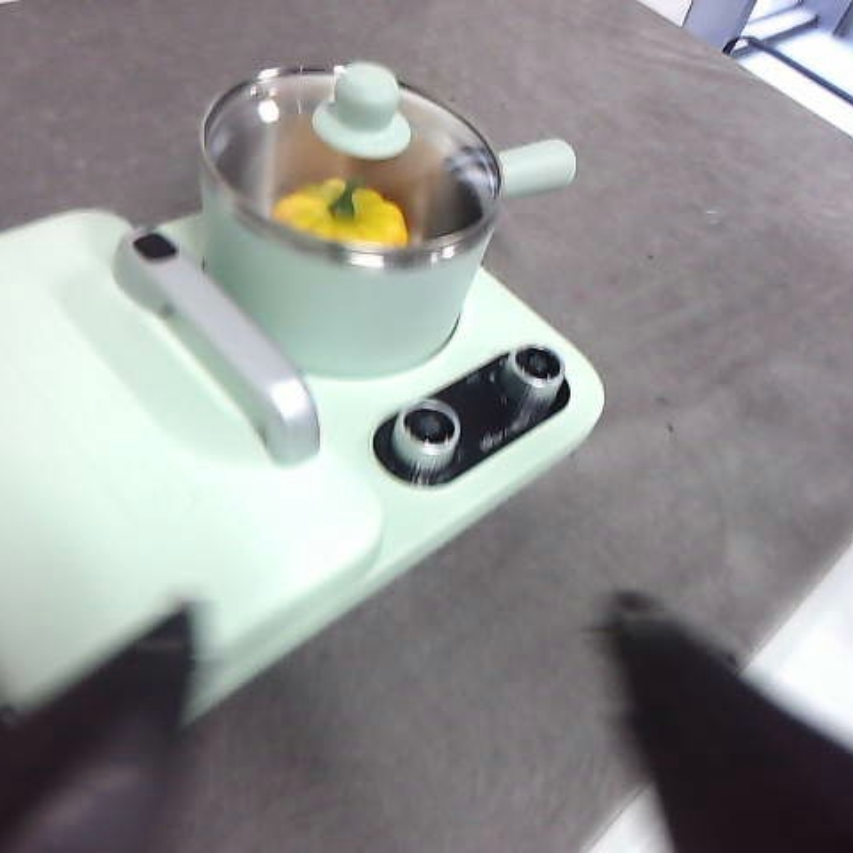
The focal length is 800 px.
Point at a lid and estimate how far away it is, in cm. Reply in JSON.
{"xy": [262, 143], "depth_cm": 42.6}
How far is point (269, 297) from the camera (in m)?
0.402
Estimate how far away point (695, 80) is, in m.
0.860
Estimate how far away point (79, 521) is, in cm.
32.1
